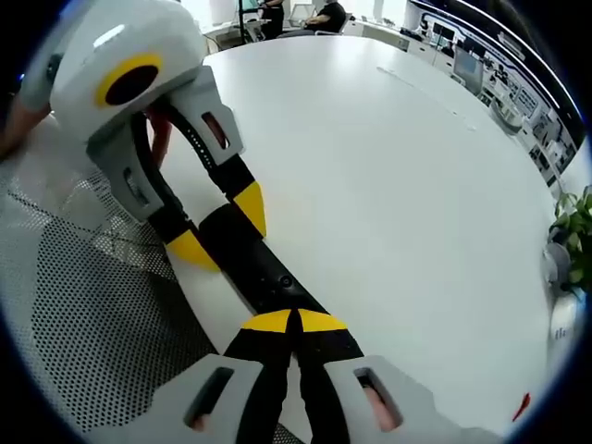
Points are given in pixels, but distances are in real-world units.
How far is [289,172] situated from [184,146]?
0.15 meters

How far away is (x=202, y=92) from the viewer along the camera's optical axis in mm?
81

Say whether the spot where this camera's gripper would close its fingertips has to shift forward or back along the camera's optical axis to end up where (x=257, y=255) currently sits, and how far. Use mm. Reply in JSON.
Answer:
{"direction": "forward", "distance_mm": 25}

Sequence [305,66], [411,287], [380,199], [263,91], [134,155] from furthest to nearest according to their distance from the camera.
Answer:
[305,66] > [263,91] > [380,199] > [411,287] > [134,155]

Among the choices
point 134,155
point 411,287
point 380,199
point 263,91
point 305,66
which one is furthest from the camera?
point 305,66

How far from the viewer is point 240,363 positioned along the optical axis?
0.06 m

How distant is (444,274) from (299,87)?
343mm

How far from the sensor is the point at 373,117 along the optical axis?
24.1 cm

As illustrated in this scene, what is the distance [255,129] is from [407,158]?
0.19 meters

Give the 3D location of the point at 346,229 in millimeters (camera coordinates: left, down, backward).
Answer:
(-45, 7, -163)

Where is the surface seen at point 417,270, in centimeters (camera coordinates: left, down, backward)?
(-11.0, 4.3, -14.6)

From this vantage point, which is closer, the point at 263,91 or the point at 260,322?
the point at 260,322

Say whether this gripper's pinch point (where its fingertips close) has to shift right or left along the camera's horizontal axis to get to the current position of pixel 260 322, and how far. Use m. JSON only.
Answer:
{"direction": "left", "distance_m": 0.029}

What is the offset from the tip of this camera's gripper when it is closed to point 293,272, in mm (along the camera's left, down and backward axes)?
(12, -16, -21)

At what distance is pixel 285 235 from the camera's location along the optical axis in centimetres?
16.2

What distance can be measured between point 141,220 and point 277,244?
0.11 metres

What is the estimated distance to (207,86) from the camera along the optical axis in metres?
0.08

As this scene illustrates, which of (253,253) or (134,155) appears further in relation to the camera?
(253,253)

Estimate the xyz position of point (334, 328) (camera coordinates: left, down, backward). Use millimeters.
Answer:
(-20, 53, -86)

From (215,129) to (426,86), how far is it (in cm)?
59.0

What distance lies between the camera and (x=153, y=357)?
10.5 centimetres

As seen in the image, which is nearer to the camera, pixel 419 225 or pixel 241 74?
pixel 419 225

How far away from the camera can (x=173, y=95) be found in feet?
0.24

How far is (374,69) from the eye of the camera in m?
0.36

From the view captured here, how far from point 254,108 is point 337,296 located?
26.3cm

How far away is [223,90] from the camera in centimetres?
28.5

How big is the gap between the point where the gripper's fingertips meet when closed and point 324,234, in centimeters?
5.8
